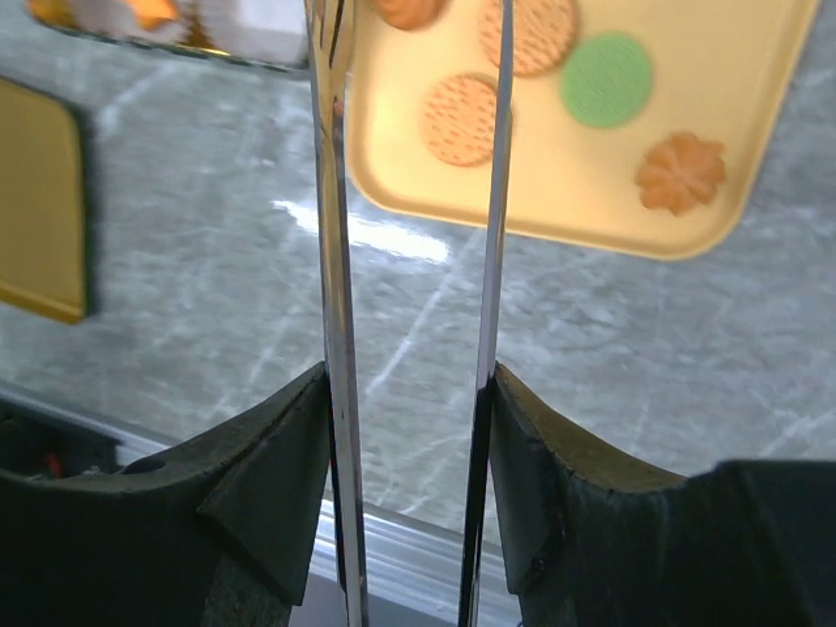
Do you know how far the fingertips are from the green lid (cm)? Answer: 20.3 centimetres
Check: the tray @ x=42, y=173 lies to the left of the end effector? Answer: yes
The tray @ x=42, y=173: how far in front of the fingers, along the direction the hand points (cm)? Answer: 23.6 centimetres
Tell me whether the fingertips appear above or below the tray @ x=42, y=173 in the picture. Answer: below
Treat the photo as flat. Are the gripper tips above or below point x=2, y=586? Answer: above
